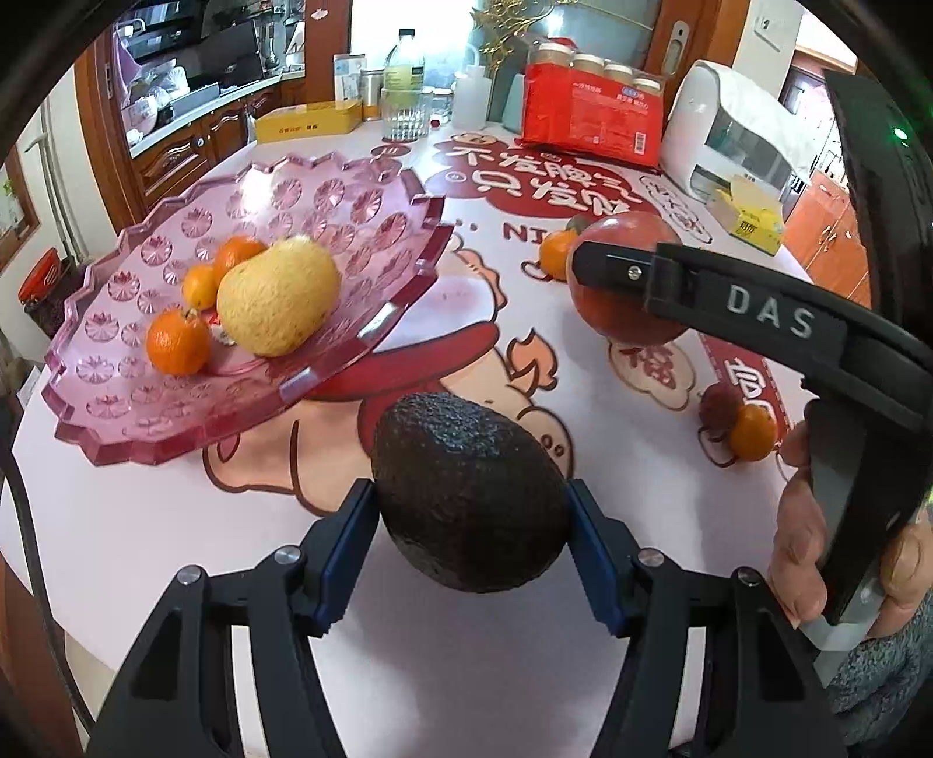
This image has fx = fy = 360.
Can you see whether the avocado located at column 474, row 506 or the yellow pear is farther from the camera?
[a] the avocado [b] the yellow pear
b
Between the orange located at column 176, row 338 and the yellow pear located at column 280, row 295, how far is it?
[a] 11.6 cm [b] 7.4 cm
b
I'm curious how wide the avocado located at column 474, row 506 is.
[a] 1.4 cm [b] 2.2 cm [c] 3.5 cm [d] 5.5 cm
d
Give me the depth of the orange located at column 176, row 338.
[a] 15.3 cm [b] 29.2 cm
a
